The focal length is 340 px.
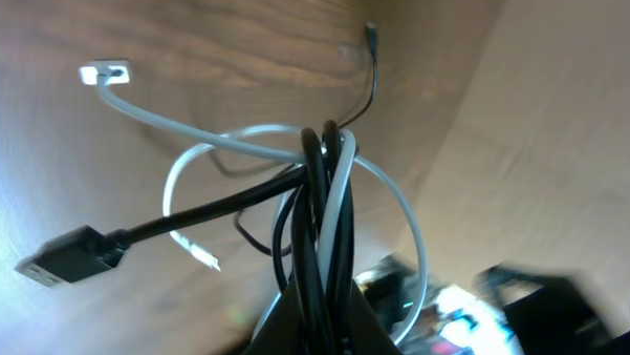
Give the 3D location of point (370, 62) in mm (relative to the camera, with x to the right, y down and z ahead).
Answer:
(69, -143, 420)

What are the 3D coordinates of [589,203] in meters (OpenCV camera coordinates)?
(0.566, 0.053, 0.681)

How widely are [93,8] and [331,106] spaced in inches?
10.11

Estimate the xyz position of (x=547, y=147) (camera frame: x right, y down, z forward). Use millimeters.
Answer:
(496, -64, 707)

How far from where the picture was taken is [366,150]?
52.5cm

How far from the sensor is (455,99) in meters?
0.750

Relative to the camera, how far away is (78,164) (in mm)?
218

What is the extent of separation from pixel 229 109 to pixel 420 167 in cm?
59.5

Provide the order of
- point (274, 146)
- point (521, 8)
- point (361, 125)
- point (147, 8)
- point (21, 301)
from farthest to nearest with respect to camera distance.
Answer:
point (521, 8)
point (361, 125)
point (274, 146)
point (21, 301)
point (147, 8)

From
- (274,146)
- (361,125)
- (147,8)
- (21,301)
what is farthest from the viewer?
(361,125)

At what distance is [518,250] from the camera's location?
785 mm

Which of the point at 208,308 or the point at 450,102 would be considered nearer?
the point at 208,308

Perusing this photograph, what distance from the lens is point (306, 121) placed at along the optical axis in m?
0.377

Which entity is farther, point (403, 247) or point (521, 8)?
point (403, 247)

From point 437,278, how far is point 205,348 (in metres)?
0.685

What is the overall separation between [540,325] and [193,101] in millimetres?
301

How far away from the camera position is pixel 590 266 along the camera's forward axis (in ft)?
2.300

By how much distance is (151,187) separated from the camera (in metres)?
0.267

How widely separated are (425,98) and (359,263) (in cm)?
37.8

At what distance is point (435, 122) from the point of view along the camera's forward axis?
0.719m

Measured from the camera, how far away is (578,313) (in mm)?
231

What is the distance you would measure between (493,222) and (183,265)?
2.401 feet
